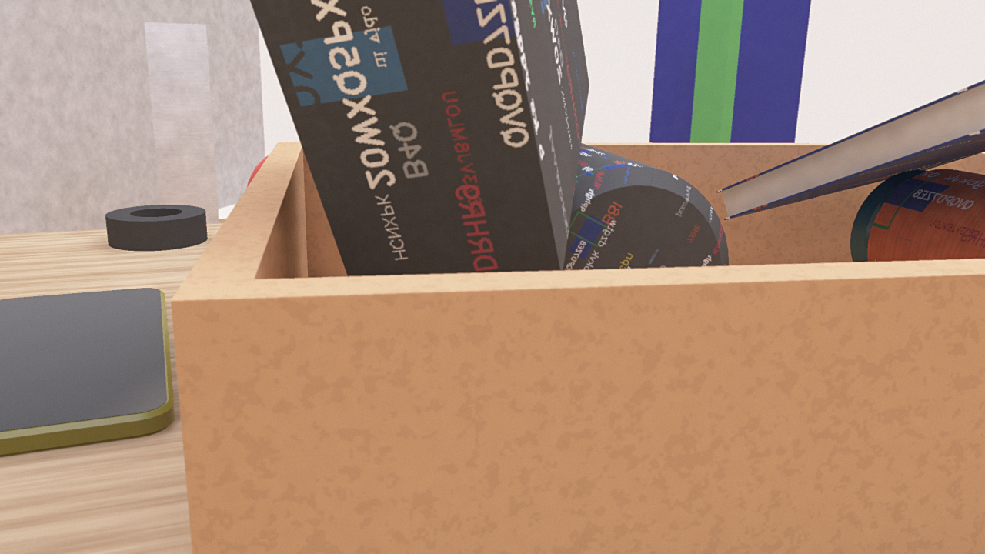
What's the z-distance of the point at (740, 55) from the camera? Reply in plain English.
The point at (740, 55) sits 314.3cm from the camera.
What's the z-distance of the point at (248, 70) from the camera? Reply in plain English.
The point at (248, 70) sits 510.1cm from the camera.
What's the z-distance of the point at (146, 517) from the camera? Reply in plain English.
The point at (146, 517) sits 21.3cm from the camera.
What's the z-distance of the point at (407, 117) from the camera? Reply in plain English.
The point at (407, 117) sits 21.4cm from the camera.
